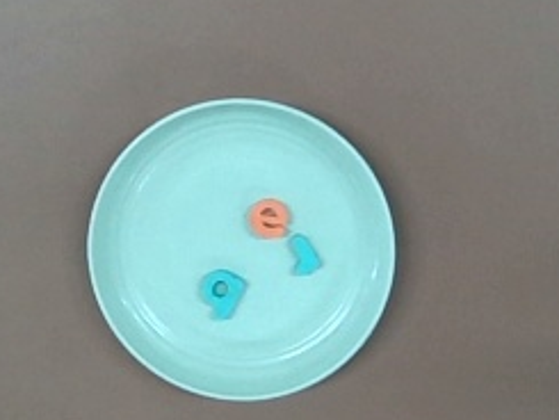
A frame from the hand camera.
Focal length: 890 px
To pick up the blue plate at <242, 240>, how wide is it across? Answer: Roughly 0.196 m.
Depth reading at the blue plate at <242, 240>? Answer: That's 0.587 m.
